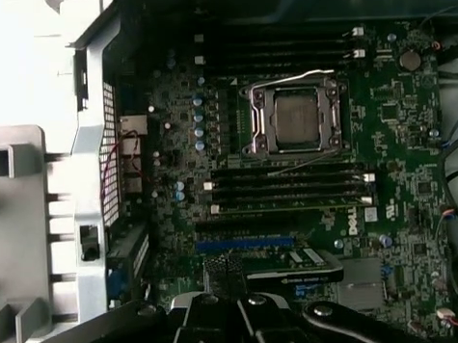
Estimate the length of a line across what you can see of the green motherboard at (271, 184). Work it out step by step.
Actual span: about 28.0 cm
Opposite edges: (144, 190), (437, 177)
Span in pixels = sqrt((437 - 144)^2 + (190 - 177)^2) = 293 px
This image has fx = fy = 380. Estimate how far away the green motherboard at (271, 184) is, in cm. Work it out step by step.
Depth = focal length * actual span / span in pixels = 380 * 28.0 / 293 = 36.3 cm
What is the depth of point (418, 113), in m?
0.366
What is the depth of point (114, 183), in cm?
31.1
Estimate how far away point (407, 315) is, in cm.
36.1
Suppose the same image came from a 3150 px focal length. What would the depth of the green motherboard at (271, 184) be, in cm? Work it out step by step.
Depth = focal length * actual span / span in pixels = 3150 * 28.0 / 293 = 301.0 cm
